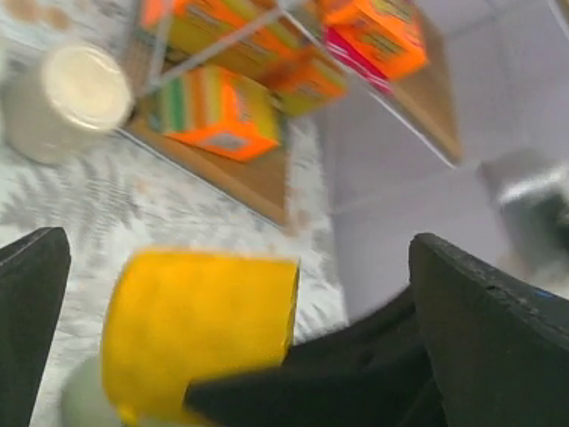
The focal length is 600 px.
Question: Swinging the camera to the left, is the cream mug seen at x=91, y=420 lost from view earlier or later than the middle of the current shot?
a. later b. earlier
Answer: a

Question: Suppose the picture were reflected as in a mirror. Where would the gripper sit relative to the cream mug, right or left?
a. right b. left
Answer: b

